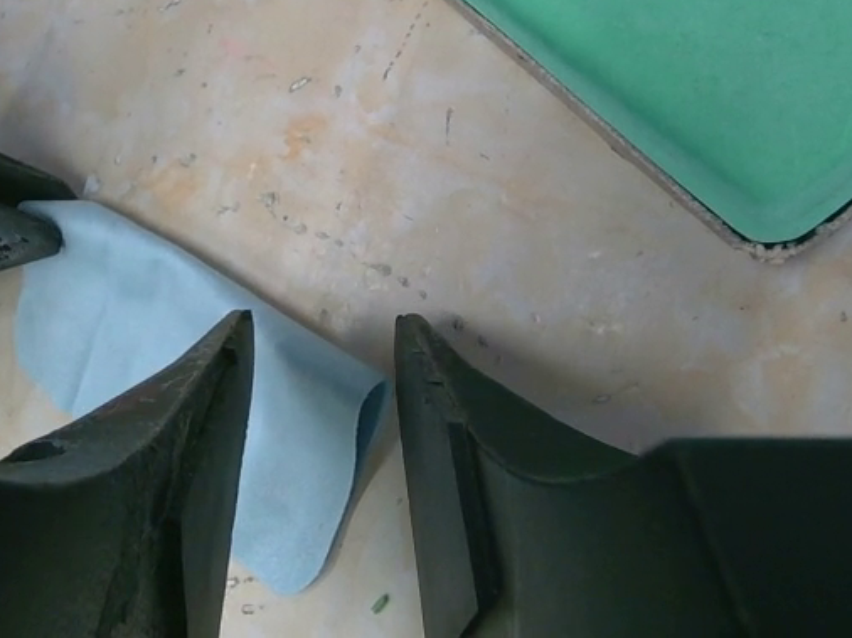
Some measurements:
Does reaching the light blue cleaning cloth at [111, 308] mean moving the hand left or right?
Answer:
left
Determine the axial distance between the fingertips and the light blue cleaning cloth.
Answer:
about 35 mm
